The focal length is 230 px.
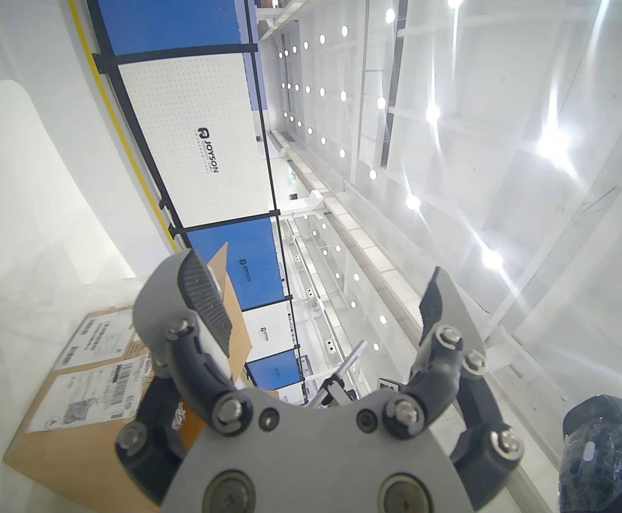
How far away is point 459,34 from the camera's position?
372.6 cm

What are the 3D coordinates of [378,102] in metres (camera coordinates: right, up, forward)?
(1.557, 3.944, 5.815)

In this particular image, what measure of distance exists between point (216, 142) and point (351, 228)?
19.977 ft

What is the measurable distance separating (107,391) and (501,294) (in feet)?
18.342

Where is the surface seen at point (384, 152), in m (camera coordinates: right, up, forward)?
(1.818, 2.828, 6.258)

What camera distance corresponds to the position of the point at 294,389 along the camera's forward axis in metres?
5.513

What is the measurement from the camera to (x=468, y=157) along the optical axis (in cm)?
427.0

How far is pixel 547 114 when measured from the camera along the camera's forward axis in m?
2.957

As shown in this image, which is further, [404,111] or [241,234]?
[404,111]

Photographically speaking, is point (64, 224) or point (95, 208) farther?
point (95, 208)

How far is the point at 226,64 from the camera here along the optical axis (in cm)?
177.8

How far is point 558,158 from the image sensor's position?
2.991m

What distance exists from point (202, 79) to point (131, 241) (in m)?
1.403

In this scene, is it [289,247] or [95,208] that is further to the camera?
[289,247]

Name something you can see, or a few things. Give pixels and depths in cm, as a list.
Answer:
- box (93, 389): 24.5 cm

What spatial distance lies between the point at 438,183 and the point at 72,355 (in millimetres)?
5857

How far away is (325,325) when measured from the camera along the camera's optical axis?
23.914 ft

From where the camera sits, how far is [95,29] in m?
1.410
